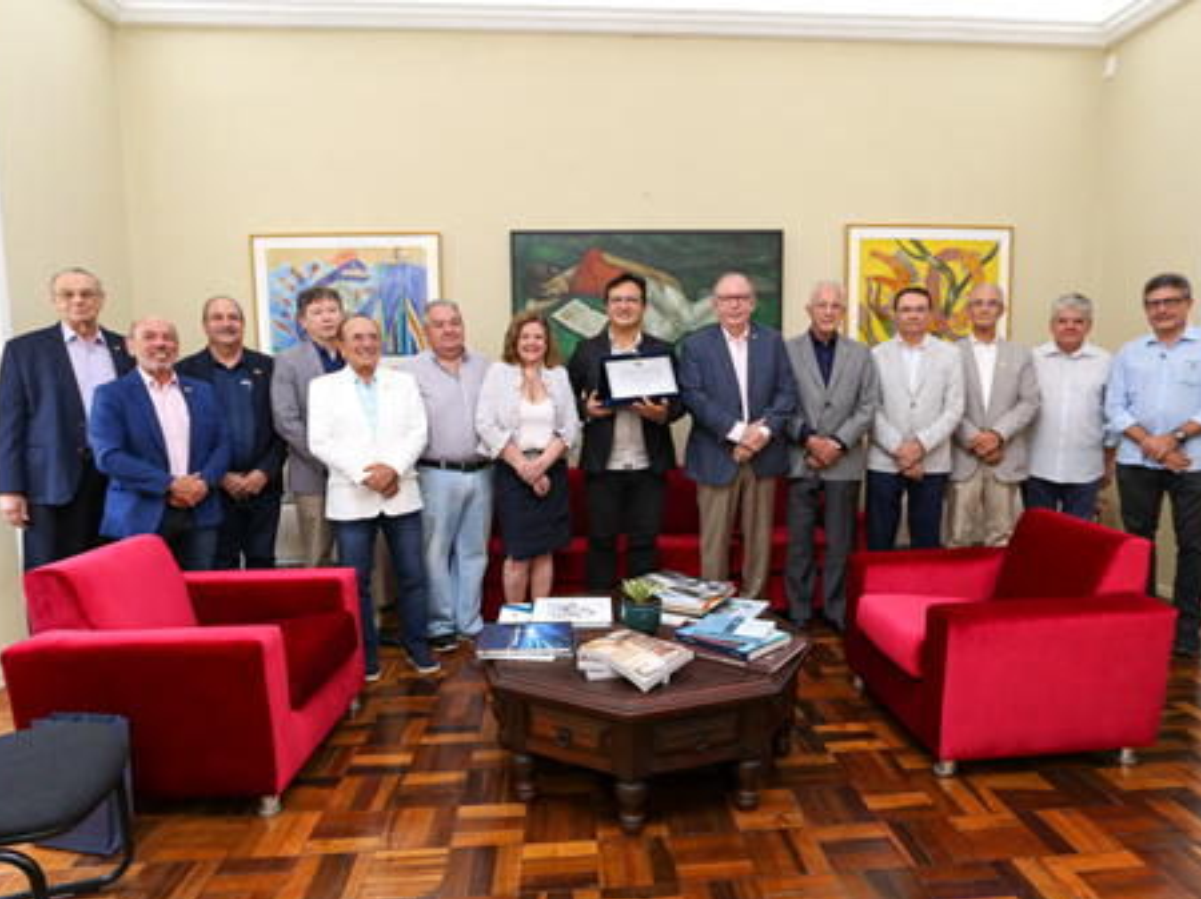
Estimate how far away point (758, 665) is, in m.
2.582
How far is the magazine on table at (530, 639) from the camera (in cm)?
266.6
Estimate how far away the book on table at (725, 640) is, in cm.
267.2
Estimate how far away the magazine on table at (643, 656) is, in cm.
246.3
